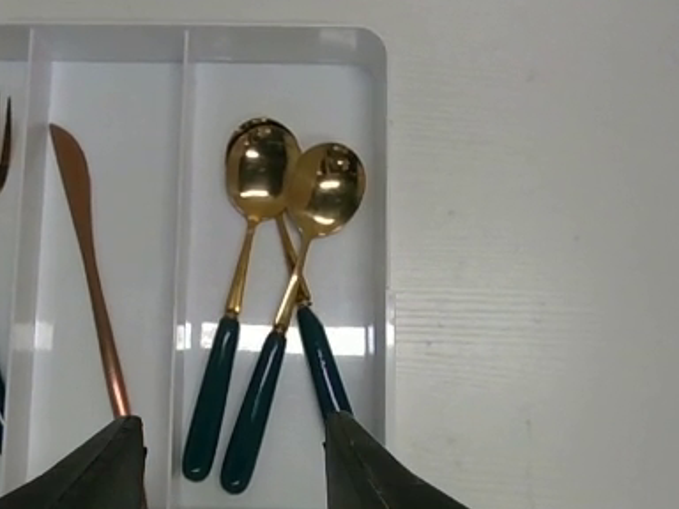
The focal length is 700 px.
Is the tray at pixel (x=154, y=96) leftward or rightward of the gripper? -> Left, as far as I can tell.
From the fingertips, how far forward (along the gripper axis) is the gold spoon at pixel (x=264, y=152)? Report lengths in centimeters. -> About 21.6 cm along the axis.
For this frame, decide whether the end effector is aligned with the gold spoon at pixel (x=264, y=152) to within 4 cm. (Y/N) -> N.
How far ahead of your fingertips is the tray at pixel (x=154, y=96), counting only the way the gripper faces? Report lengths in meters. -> 0.266 m along the approach axis.
